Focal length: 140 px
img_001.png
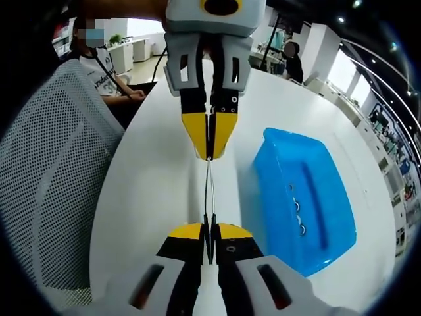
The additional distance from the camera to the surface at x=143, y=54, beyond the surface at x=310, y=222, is 249.3 centimetres.
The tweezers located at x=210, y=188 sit 15.9 centimetres from the camera.
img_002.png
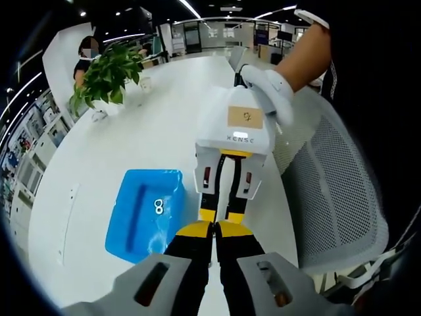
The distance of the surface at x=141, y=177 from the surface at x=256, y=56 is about 635.2 centimetres.
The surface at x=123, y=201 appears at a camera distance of 21.2 centimetres.
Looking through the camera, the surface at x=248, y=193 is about 17.0 centimetres away.
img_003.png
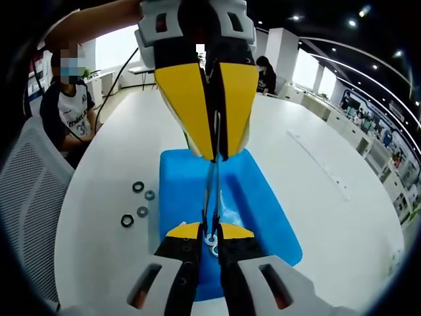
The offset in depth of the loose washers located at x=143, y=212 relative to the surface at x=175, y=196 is -2.6 centimetres.
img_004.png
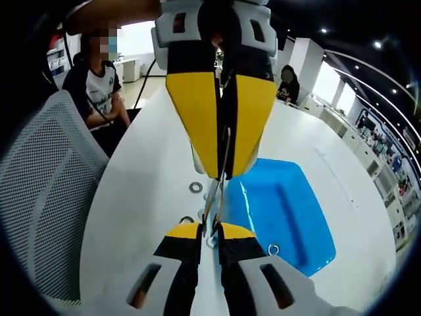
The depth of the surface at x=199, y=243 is 7.9 centimetres.
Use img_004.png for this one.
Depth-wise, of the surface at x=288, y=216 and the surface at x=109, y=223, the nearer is the surface at x=109, y=223.
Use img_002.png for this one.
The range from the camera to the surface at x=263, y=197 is 24.3 centimetres.
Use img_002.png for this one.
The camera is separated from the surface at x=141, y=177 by 25.3 centimetres.
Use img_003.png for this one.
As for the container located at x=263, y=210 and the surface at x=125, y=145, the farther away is the surface at x=125, y=145.
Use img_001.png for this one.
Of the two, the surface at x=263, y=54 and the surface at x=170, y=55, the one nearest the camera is the surface at x=170, y=55.
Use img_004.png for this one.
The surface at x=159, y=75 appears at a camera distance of 361.4 centimetres.
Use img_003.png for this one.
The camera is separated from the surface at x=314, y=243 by 14.1 centimetres.
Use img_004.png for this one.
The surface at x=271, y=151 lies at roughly 31.2 centimetres from the camera.
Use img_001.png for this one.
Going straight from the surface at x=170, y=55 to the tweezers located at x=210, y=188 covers 14.5 centimetres.
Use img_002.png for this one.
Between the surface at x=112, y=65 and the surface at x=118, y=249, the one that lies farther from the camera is the surface at x=112, y=65.
